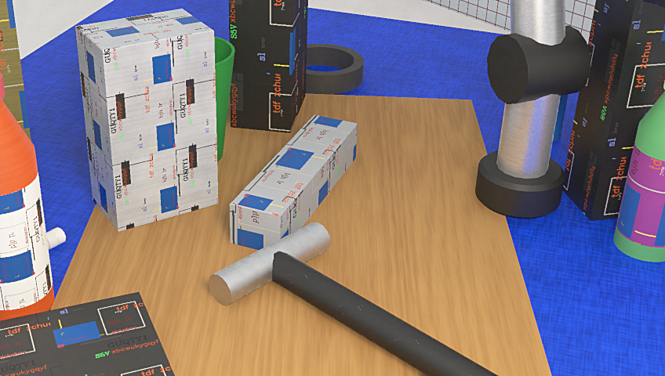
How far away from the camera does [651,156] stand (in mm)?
776

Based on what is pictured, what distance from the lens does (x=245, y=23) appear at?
944 millimetres

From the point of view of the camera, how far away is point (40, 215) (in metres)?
0.69

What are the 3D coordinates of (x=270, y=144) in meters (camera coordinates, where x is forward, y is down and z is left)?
(0.974, -0.045, 0.064)

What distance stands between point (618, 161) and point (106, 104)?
445 millimetres

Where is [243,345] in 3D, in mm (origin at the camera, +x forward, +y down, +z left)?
(696, 116, 65)

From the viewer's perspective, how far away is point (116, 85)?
0.76 m

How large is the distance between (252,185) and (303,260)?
0.289ft

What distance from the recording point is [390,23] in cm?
130.7

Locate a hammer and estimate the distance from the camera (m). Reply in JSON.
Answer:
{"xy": [336, 301], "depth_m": 0.711}

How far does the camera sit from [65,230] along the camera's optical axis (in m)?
0.82

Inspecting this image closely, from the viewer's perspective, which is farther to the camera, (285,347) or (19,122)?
(19,122)

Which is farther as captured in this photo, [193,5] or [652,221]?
[193,5]

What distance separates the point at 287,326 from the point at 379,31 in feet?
2.13

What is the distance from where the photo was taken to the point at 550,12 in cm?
79.5

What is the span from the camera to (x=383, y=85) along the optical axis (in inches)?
44.12

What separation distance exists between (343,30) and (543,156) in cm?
49.0

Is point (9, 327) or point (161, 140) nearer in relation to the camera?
point (9, 327)
